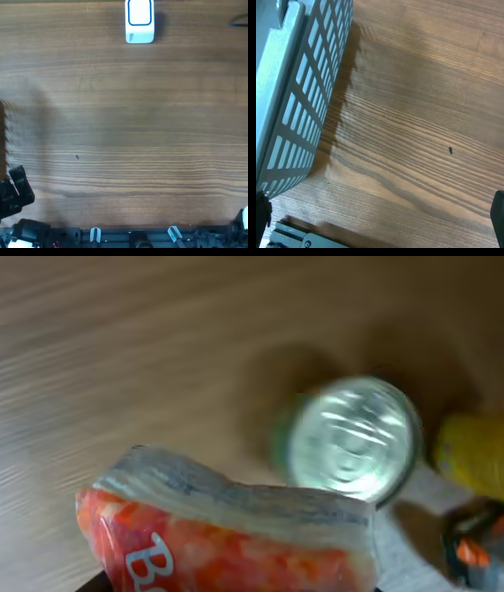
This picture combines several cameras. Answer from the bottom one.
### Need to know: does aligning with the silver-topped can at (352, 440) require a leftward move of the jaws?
no

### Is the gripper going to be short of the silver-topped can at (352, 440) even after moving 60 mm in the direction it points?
yes

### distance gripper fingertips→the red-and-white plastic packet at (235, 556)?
That's about 1.3 in.

